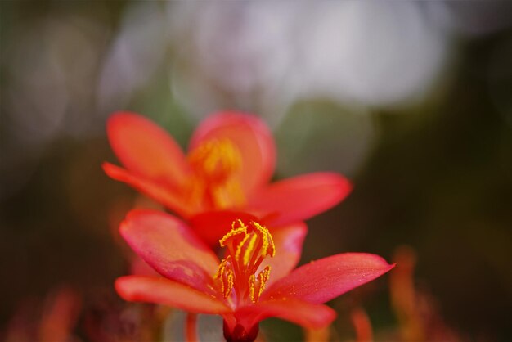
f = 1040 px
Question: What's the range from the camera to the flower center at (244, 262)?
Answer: 10.7 cm

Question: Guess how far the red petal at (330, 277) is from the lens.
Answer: 9.9 cm

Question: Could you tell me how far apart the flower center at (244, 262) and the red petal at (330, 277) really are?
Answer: 1.1 cm

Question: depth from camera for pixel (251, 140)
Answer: 14.3 cm

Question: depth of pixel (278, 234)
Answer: 11.2 cm

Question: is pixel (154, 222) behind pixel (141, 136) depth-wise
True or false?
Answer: false

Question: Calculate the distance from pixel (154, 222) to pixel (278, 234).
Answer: 1.5 cm

